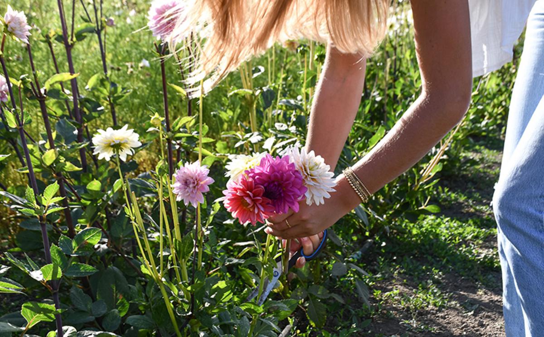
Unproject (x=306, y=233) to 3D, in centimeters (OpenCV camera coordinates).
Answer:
(7, 14, 125)

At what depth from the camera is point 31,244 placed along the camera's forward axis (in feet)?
5.39

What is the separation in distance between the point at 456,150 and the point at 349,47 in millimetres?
2063

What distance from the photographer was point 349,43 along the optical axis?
54.3 inches

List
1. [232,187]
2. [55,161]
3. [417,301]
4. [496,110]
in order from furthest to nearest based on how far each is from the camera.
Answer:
[496,110]
[417,301]
[55,161]
[232,187]

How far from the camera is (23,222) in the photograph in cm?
154

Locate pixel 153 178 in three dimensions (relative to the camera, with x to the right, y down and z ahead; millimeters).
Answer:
(-304, 25, 1516)

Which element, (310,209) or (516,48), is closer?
(310,209)

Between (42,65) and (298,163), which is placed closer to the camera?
(298,163)

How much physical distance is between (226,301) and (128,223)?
38 cm

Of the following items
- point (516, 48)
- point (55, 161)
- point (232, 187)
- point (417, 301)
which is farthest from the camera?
point (516, 48)

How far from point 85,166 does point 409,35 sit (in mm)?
3550

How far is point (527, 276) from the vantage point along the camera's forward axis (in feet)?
3.82

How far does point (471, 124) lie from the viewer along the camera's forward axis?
357 cm

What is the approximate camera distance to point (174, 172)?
1704 mm

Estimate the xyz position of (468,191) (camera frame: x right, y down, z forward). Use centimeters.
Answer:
(105, 12, 315)

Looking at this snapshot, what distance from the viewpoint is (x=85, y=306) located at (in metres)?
1.39

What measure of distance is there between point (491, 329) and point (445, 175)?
1.42 metres

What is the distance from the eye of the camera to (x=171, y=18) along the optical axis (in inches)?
58.6

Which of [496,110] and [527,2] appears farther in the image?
[496,110]

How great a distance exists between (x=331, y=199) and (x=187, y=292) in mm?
386

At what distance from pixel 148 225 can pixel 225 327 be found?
537 mm

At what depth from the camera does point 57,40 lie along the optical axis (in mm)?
1931
